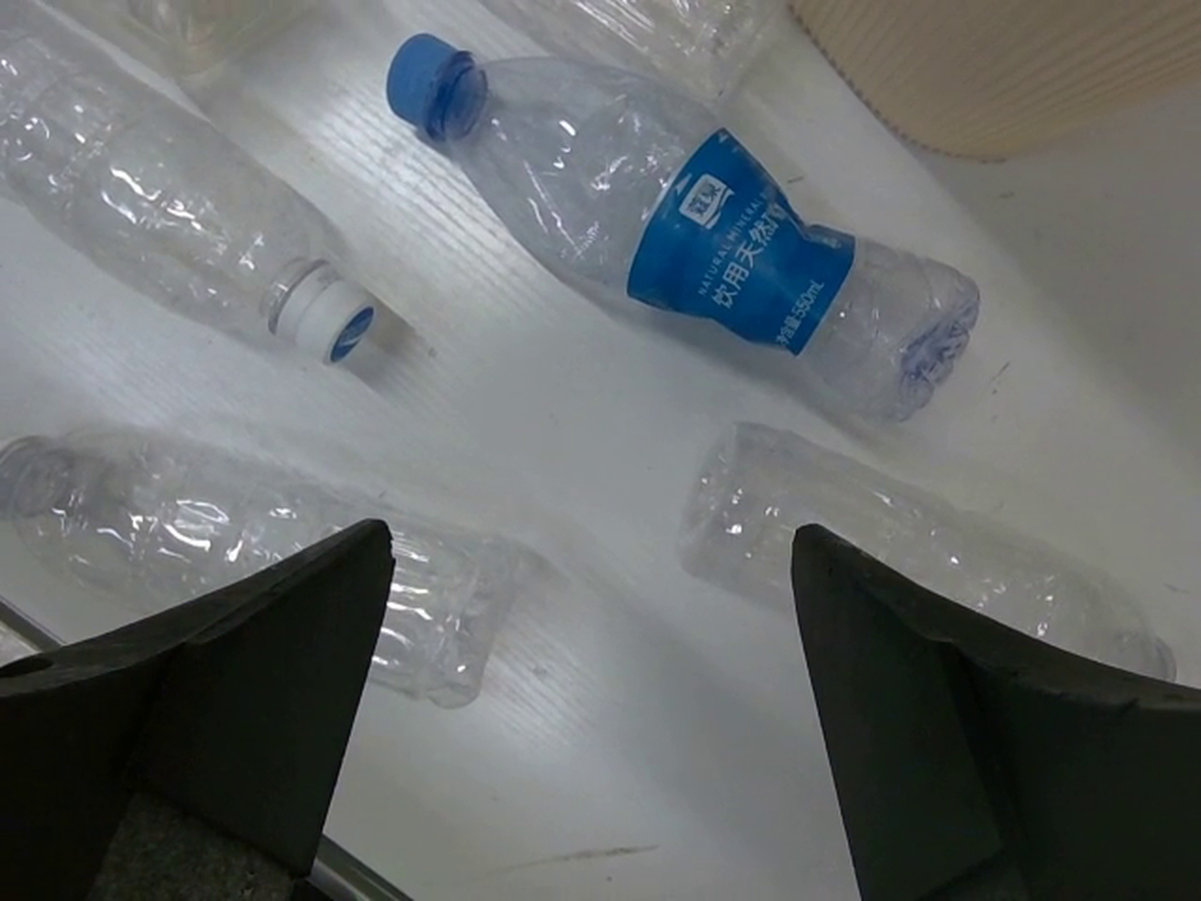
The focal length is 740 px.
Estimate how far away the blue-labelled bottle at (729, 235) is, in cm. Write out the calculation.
Actual span ≈ 21.8 cm
Opposite edges: (388, 82), (967, 342)
Span in pixels = √((967 - 388)² + (342 - 82)²) = 635 px
Depth = focal length · actual span / span in pixels = 740 · 21.8 / 635 = 25.4 cm
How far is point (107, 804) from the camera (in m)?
0.068
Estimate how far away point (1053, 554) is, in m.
0.311
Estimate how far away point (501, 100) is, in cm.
26.3
